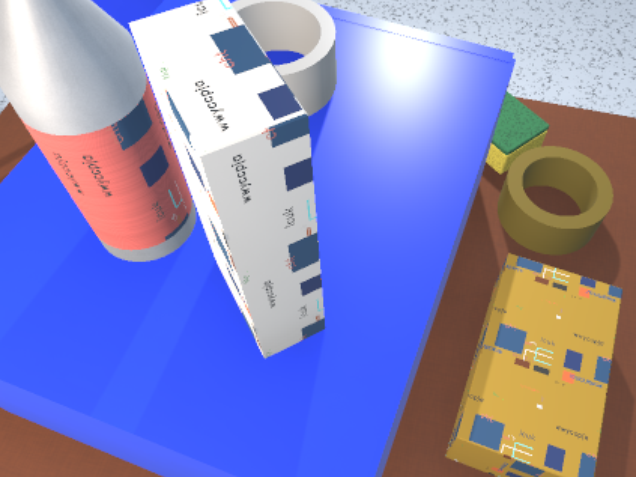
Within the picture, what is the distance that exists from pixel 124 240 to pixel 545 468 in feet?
1.106

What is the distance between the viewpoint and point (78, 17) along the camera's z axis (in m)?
0.279

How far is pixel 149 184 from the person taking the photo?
35.4 centimetres

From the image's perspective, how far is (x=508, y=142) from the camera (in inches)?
24.81

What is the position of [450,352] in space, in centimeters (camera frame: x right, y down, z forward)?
(12.4, 10.7, 54.3)

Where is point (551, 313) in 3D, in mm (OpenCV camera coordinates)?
(199, 64, 491)

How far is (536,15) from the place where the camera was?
1.804 meters

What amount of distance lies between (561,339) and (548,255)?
5.49 inches

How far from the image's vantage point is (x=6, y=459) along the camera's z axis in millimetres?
513

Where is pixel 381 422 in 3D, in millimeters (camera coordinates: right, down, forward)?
(37, 106, 341)

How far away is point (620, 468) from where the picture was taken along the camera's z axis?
479 mm

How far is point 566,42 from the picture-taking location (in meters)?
1.731

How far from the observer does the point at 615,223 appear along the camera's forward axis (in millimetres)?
613

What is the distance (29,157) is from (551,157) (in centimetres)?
48.2

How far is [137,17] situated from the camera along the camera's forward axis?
1.968ft
